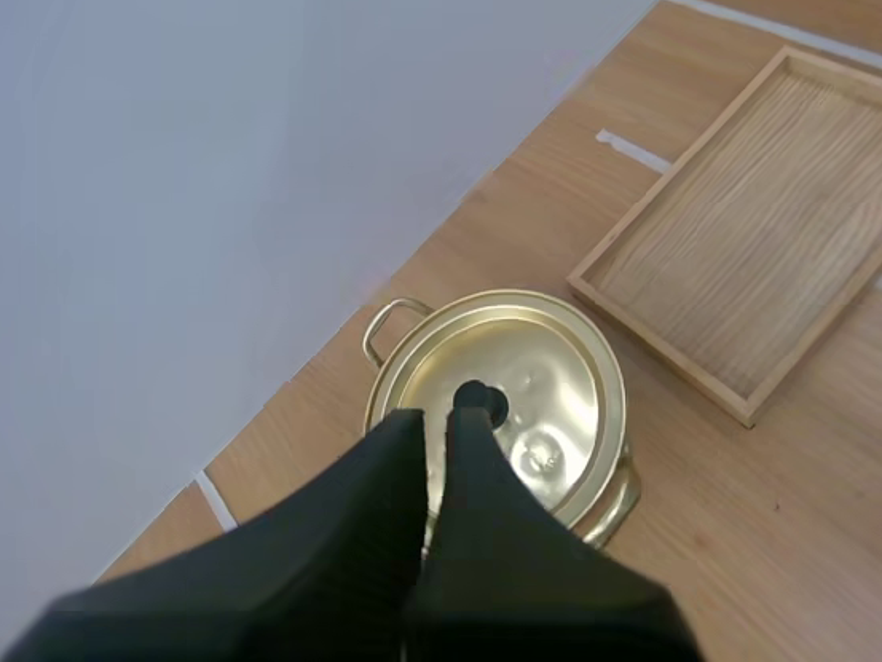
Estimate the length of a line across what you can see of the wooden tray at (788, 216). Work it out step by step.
Real size ≈ 16.1 cm
Edges: (705, 131), (872, 275)
Apparent size = √((872 - 705)² + (275 - 131)²) = 221 px
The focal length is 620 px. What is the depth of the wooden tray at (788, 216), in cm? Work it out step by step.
Distance from the camera = focal length × real size / apparent size = 620 × 16.1 / 221 = 45.2 cm
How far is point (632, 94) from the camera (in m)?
0.55
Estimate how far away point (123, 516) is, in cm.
49.2
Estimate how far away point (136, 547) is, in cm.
50.8
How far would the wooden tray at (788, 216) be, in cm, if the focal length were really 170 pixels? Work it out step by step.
Distance from the camera = focal length × real size / apparent size = 170 × 16.1 / 221 = 12.4 cm
